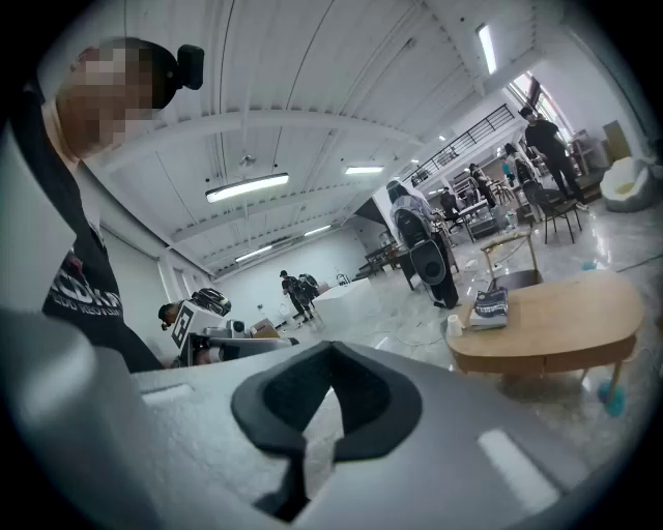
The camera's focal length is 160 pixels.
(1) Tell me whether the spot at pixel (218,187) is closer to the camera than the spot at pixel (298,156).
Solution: Yes
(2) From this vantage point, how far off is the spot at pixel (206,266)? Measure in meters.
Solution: 3.68 metres
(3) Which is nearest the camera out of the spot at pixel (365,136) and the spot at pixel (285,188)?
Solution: The spot at pixel (365,136)
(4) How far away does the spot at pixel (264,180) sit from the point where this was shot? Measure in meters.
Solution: 1.94 metres
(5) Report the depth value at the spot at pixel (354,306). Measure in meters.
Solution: 2.69 metres
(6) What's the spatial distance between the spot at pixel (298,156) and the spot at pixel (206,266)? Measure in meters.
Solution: 3.78 metres
